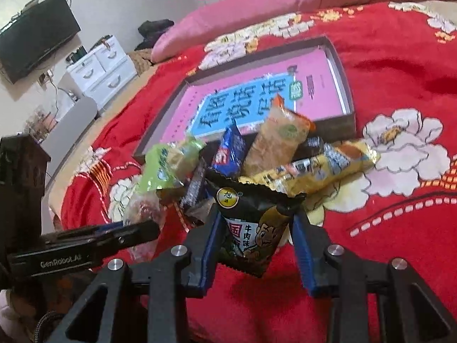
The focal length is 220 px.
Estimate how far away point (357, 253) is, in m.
0.127
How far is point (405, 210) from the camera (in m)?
0.127
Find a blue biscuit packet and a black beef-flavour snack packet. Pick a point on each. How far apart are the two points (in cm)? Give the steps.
Blue biscuit packet: pixel (229, 156), depth ~ 18.8 cm
Black beef-flavour snack packet: pixel (257, 214), depth ~ 9.8 cm
Difference in the image plane ~ 3.5 cm
Depth difference = 18.8 - 9.8 = 9.0 cm
Straight-line distance = sqrt(difference in the image plane**2 + depth difference**2) = sqrt(3.5**2 + 9.0**2) = 9.7 cm
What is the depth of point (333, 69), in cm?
28.4
